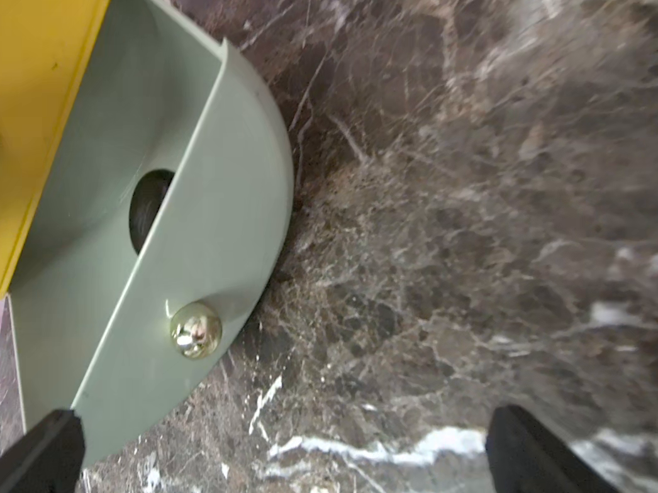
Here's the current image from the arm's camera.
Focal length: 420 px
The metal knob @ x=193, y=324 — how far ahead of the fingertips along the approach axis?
7.6 centimetres
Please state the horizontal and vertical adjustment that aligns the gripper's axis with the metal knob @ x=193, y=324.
3.8 centimetres to the left and 4.0 centimetres down
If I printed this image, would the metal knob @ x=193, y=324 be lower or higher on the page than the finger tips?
higher
